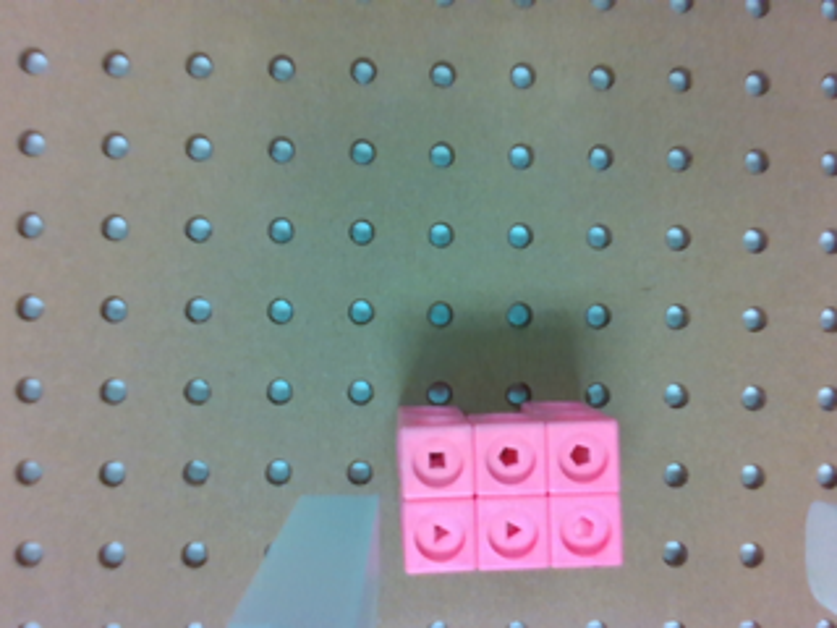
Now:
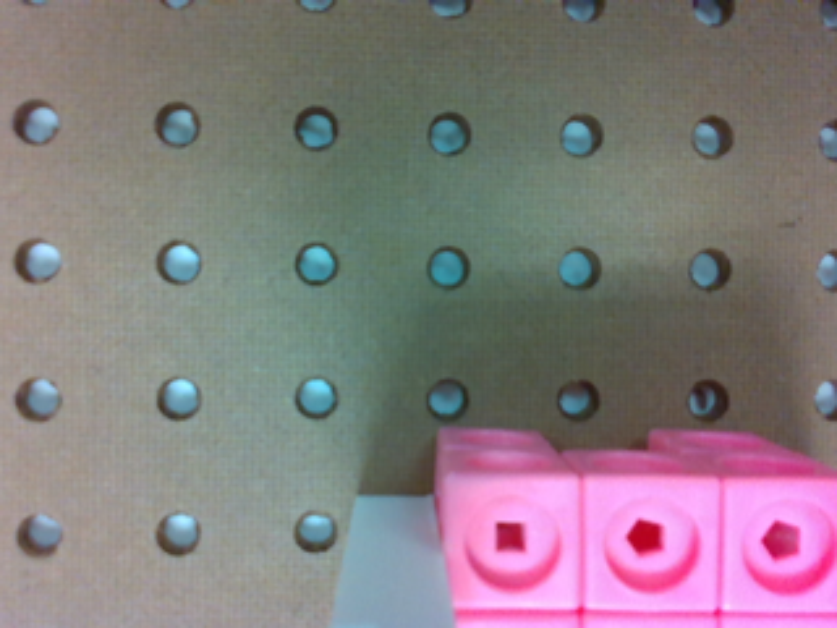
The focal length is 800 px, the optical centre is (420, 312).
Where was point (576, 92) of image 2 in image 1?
[517, 210]
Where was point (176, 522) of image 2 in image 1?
[276, 464]
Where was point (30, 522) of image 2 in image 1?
[189, 464]
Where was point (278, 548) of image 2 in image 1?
[337, 482]
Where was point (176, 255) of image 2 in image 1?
[278, 306]
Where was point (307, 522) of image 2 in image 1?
[354, 466]
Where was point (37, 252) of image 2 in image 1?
[196, 304]
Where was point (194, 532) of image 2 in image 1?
[287, 471]
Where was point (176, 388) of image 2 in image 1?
[277, 386]
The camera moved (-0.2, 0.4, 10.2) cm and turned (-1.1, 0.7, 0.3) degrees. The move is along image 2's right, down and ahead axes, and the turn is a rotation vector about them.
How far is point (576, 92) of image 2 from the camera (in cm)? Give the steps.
Match in image 1: (517, 210)
Lens distortion: small
With the camera's turn undone = (517, 210) rotated by (1.1, -0.7, -0.3) degrees = (507, 194)
Shift in y = 194 - 92 = 102 px
Pixels from centre = 194 - 312 = -118 px
Depth = (focal length × move down - pixels from centre × move ahead) / shift = (800 × 0.4 - (-118) × 10.2) / 102 = (320 - (-1203.6)) / 102 = 1523.6 / 102 = 14.9 cm
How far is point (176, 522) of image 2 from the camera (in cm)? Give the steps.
Match in image 1: (276, 464)
Lens distortion: small
With the camera's turn undone = (276, 464) rotated by (1.1, -0.7, -0.3) degrees = (267, 449)
Shift in x = 267 - 176 = 91 px
Pixels from centre = 267 - 420 = -153 px
Depth = (focal length × move right - pixels from centre × move ahead) / shift = (800 × (-0.2) - (-153) × 10.2) / 91 = (-160 - (-1560.6)) / 91 = 1400.6 / 91 = 15.4 cm
